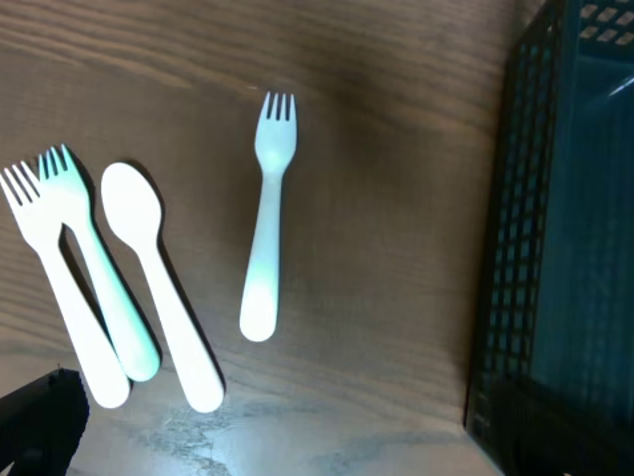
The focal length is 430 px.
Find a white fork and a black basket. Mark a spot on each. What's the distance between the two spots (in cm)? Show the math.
White fork: pixel (39, 224), depth ≈ 26.7 cm
Black basket: pixel (589, 327), depth ≈ 26.8 cm
Offset across the image ≈ 34.9 cm
Depth offset = 26.8 − 26.7 = 0.1 cm
Total distance = √(offset across the image² + depth offset²) = √(34.9² + 0.1²) = 34.9 cm
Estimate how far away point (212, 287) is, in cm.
27.1
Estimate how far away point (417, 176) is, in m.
0.283
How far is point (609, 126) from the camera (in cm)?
28.6
